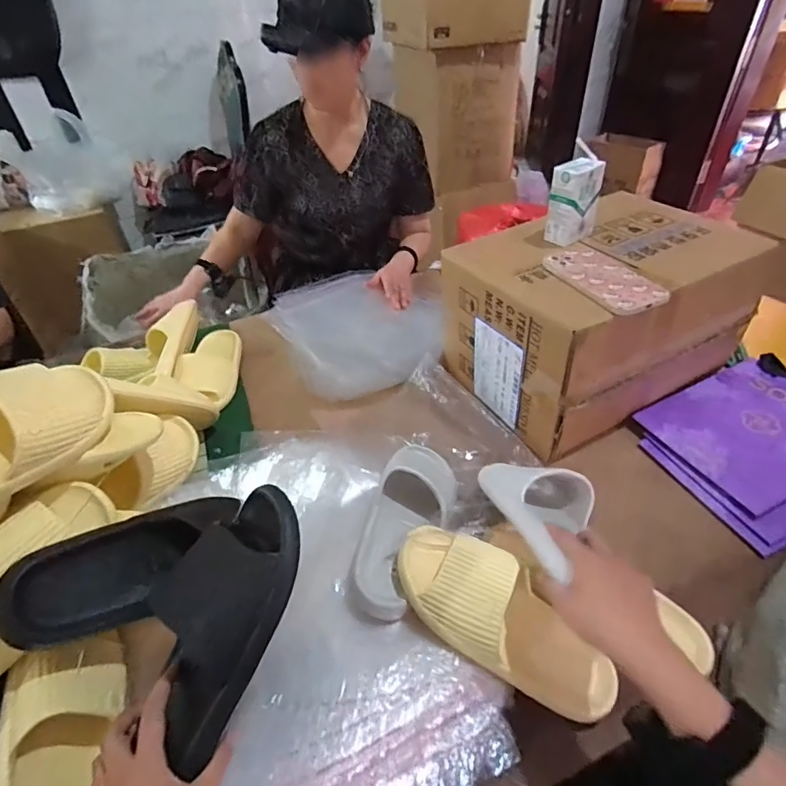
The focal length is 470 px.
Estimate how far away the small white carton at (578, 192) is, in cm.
68.1
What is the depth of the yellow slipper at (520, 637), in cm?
49.5
